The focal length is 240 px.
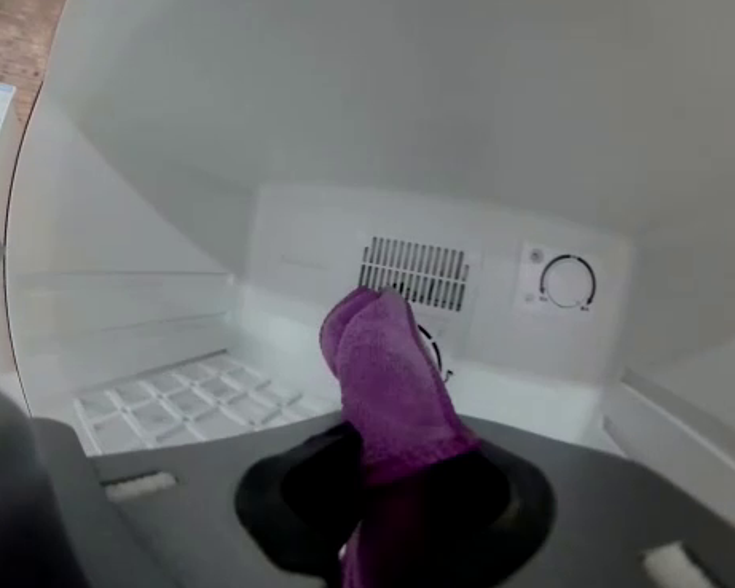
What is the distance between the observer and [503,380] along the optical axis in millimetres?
163

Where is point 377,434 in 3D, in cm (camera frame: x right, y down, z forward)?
(0.3, 5.0, 7.9)

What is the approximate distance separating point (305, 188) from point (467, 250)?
0.152 m

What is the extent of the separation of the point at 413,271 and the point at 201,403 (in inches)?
7.37

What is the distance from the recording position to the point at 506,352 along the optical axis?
0.162m

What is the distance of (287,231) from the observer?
0.221m

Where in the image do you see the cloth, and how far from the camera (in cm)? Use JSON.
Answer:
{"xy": [388, 388], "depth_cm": 8.8}

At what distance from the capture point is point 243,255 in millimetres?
234

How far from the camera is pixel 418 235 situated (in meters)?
0.181

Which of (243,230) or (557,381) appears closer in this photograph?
(557,381)

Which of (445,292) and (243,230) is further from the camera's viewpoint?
(243,230)

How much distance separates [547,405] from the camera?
150 millimetres

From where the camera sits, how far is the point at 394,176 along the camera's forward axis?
0.164m

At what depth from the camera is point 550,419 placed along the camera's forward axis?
0.149 meters

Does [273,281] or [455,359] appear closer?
[455,359]

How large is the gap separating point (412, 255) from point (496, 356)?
0.102 m

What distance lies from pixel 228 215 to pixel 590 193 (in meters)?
0.290

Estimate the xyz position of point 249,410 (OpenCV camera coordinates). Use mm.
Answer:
(-86, 83, 158)
